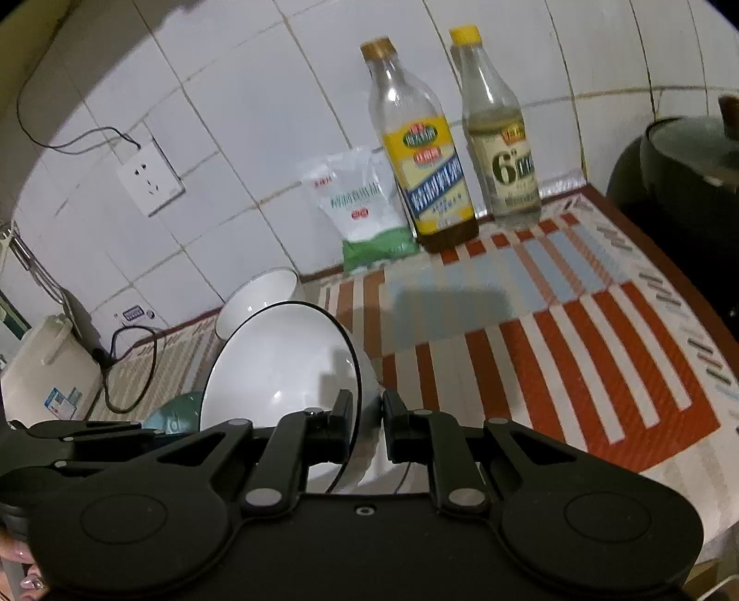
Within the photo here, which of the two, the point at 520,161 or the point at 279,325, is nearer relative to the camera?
the point at 279,325

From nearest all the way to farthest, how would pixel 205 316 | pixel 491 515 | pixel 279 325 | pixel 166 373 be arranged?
pixel 491 515, pixel 279 325, pixel 166 373, pixel 205 316

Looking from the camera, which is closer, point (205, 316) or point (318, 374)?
point (318, 374)

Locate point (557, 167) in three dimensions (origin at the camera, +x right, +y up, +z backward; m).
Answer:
(0.262, 0.208, -0.381)

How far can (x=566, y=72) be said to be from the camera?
28.9 centimetres

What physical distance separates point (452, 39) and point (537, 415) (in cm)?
36.6

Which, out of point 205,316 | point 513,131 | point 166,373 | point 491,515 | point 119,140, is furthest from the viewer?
point 205,316

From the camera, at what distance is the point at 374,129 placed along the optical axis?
36.8 cm

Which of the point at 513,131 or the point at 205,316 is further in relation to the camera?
the point at 205,316

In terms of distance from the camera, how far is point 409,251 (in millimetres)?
420

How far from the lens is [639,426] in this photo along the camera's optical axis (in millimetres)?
176

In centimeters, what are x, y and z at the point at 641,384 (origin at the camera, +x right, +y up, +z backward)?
(21.0, -4.9, -19.4)

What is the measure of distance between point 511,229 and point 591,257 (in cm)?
11.0

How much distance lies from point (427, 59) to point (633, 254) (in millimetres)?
312

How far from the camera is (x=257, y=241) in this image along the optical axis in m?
0.474

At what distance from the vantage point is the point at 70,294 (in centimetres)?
52.7

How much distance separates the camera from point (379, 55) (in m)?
0.273

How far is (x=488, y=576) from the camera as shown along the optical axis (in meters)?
0.038

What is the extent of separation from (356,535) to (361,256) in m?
0.396

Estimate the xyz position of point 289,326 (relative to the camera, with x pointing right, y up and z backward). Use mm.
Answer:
(-40, -4, -183)

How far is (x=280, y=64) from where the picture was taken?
12.07 inches

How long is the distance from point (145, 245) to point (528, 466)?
0.582m

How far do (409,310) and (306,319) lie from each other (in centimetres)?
19.9
